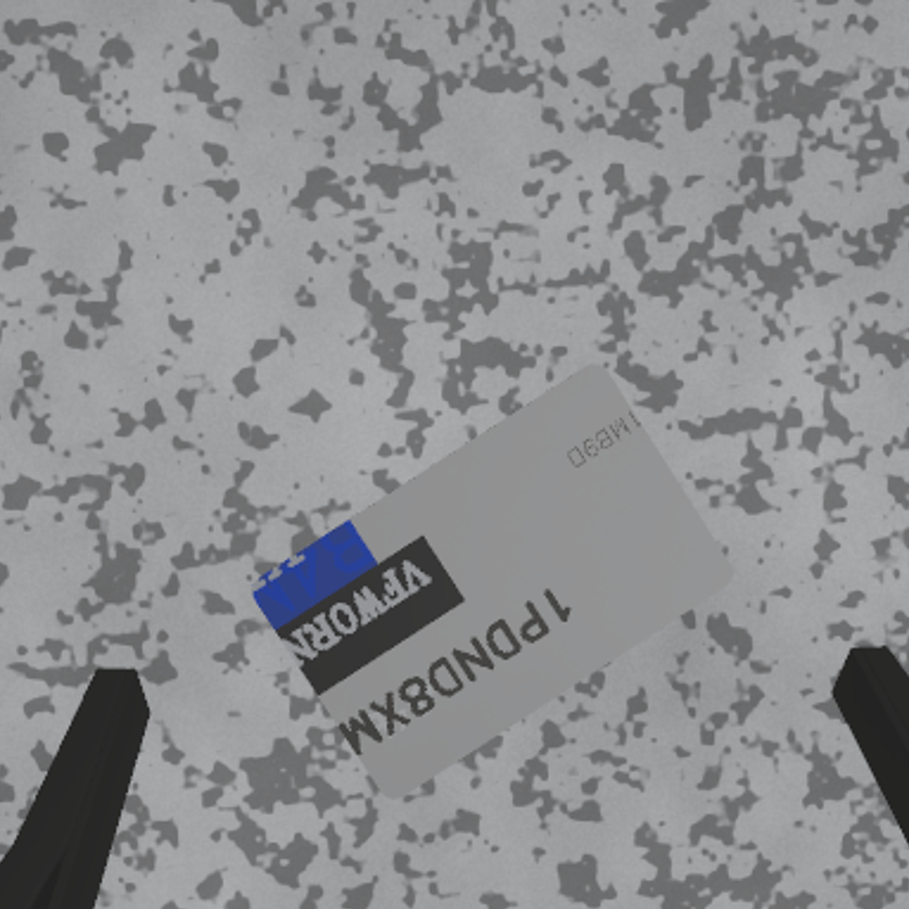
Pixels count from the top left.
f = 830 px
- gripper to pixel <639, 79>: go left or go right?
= right
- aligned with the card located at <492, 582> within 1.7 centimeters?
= no
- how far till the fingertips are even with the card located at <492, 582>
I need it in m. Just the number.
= 0.051
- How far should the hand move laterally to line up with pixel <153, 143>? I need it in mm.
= left: 62
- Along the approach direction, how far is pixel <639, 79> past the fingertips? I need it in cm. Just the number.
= 11.1
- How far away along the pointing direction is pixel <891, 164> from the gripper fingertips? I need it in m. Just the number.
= 0.100
